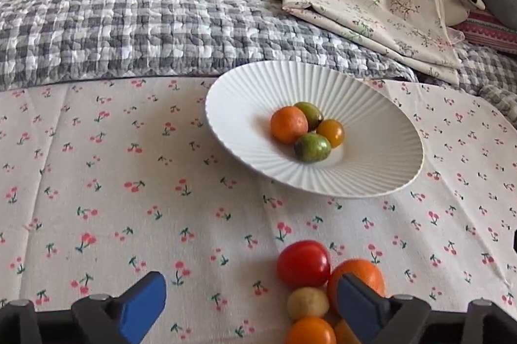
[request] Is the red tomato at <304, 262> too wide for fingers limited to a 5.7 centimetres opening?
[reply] No.
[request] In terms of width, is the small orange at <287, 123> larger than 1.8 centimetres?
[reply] Yes.
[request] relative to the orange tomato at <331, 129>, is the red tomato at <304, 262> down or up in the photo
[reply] Down.
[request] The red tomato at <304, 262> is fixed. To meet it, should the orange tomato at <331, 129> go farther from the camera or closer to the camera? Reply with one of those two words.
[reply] Closer.
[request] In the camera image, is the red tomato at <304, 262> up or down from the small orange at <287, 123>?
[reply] Down.
